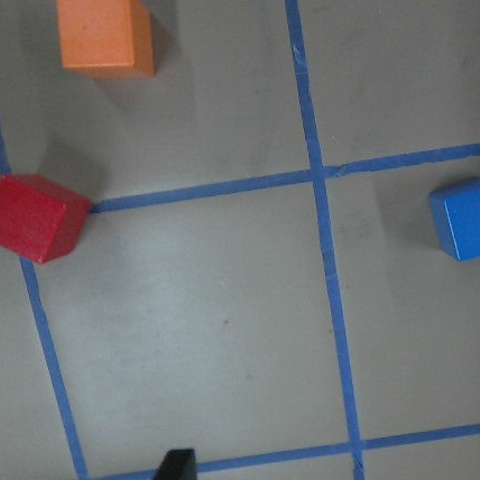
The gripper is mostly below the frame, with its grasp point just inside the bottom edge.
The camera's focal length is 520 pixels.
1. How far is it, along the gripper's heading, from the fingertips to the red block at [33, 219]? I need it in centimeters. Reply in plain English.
Close to 22.2 centimeters.
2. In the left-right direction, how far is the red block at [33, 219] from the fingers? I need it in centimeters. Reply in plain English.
Approximately 21.5 centimeters to the left.
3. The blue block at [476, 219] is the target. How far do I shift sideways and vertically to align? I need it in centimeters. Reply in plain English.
Jog 10.5 centimeters to the right and 7.4 centimeters up.
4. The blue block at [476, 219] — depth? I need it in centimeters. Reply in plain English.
Close to 37.6 centimeters.
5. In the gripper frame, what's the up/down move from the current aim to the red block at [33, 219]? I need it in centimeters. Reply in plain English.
Roughly 7.4 centimeters up.
